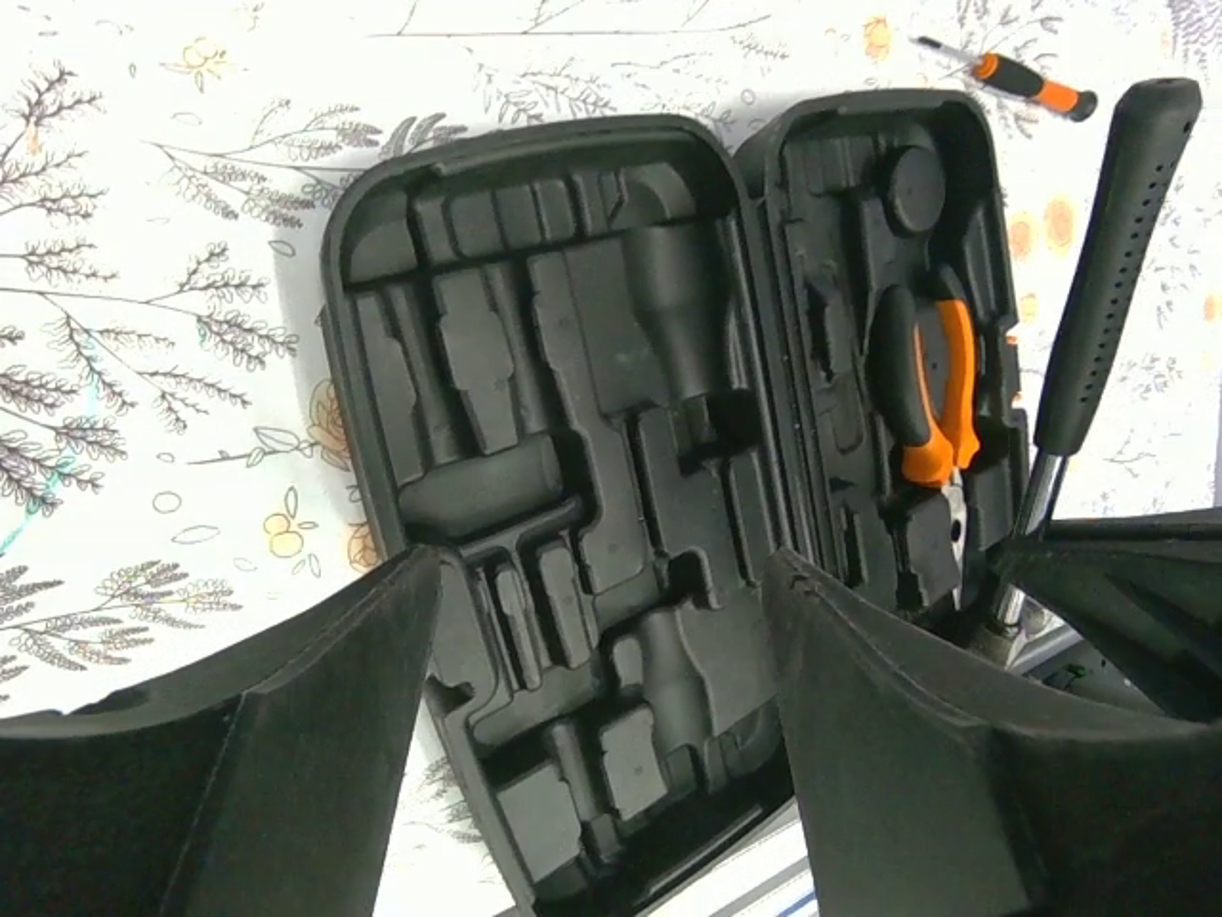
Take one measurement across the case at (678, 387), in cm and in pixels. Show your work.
Real size ~ 25.4 cm
Edges: (642, 117), (740, 837)
Size in pixels = sqrt((740 - 642)**2 + (837 - 117)**2) = 727 px
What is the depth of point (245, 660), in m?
0.088
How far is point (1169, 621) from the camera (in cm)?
22.9
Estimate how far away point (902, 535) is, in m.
0.325
